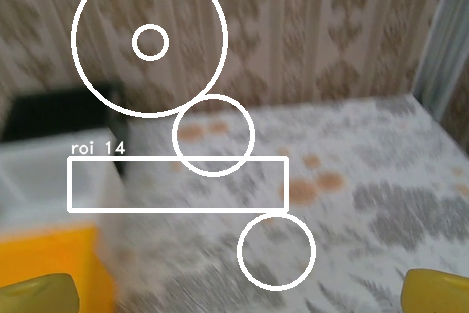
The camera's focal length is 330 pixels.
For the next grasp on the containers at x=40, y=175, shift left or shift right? Left
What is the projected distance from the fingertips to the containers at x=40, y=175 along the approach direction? 25.4 cm
